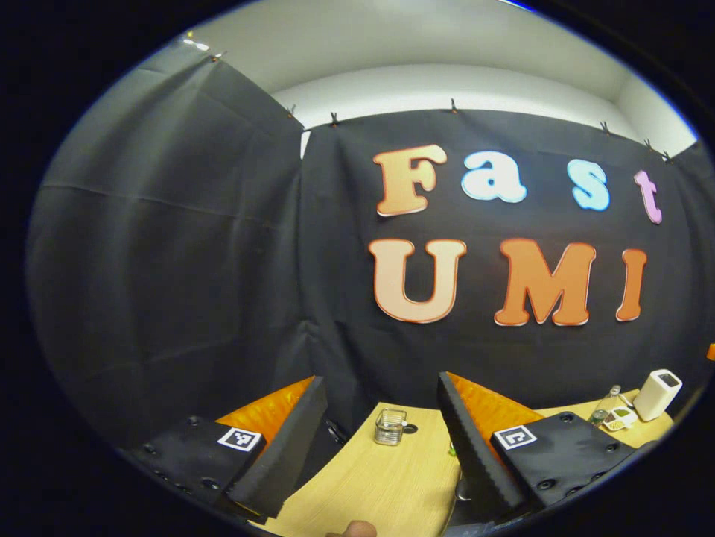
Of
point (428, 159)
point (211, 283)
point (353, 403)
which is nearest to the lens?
point (211, 283)

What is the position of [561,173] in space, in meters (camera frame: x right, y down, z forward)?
(0.684, -0.378, 0.522)

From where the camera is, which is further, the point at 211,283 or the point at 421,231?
the point at 421,231

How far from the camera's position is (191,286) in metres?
0.533

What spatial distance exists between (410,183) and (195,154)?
0.700 meters

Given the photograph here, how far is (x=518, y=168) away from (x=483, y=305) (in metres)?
0.529

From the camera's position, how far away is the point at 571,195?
1.690 feet

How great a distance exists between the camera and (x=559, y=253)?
0.549 m

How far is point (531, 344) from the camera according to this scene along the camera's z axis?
1.929 feet

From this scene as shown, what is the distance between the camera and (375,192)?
2.581ft

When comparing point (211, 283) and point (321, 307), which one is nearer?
point (211, 283)

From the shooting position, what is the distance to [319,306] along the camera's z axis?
901 mm

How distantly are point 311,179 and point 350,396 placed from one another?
3.354ft

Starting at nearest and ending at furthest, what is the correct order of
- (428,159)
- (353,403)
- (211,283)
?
1. (211,283)
2. (428,159)
3. (353,403)

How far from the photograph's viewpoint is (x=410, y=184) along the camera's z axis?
73.9 centimetres

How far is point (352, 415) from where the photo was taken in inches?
34.03

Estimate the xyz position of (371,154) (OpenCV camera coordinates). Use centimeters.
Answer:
(4.3, -48.1, 78.8)

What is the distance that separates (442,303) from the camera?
69.4 cm

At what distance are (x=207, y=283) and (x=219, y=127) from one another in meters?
0.560

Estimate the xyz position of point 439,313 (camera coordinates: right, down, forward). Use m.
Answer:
(0.252, 0.160, 0.697)

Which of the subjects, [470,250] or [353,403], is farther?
[353,403]

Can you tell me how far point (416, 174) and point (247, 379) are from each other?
3.180 feet

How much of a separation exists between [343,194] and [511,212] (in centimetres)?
59.3
